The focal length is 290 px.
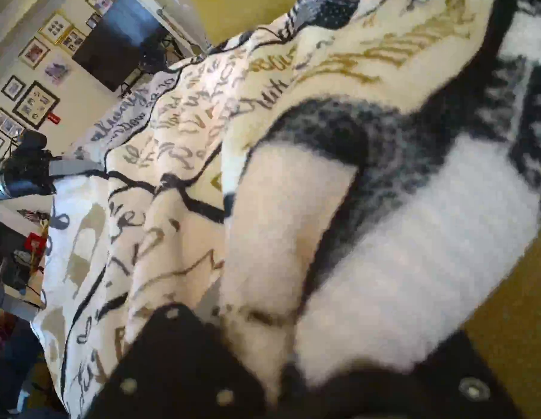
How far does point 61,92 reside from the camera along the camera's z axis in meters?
4.16

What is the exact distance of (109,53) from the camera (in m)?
3.89

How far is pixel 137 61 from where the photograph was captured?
3.97 meters

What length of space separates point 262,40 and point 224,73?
8.4 centimetres

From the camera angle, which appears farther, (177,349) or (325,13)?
(325,13)

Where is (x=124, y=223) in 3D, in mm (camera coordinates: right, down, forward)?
(-145, 15, 292)

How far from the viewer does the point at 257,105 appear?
0.23 meters

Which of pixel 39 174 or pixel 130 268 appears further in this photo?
pixel 39 174

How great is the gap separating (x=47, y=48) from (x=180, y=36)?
2407mm

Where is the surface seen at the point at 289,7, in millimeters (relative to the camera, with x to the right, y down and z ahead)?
(30, -387, 506)

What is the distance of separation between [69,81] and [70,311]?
519.9cm

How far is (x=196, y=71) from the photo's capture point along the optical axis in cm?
50.0

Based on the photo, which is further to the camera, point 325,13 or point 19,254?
point 19,254

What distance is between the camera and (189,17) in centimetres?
329.4

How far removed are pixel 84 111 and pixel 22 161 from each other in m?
4.88

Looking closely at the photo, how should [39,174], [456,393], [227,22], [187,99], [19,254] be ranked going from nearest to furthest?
1. [456,393]
2. [187,99]
3. [39,174]
4. [227,22]
5. [19,254]

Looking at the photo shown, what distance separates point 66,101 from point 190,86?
505.4 centimetres

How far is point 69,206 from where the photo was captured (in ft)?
1.61

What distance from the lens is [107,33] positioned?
12.064 feet

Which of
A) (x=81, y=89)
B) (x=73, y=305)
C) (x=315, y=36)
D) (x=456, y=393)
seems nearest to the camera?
(x=456, y=393)

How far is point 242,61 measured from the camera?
14.89 inches

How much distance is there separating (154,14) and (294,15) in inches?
145.76

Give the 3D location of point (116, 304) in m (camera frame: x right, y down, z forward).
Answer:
(-0.109, 0.068, 0.207)
